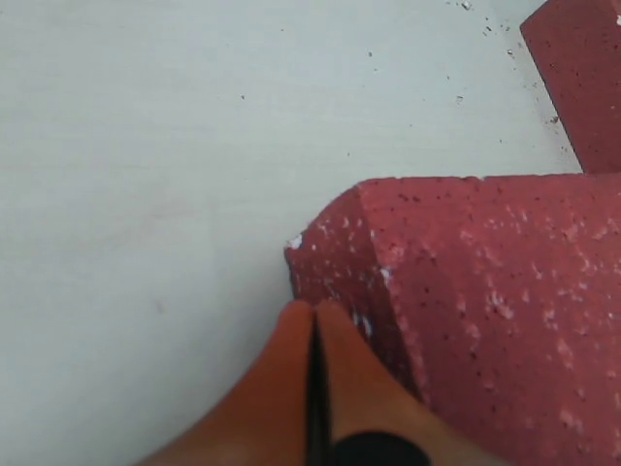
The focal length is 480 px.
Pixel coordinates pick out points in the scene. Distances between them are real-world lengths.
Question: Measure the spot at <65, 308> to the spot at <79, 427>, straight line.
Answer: 1in

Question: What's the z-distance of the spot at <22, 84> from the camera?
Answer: 6in

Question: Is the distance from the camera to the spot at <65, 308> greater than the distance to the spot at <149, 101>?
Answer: no

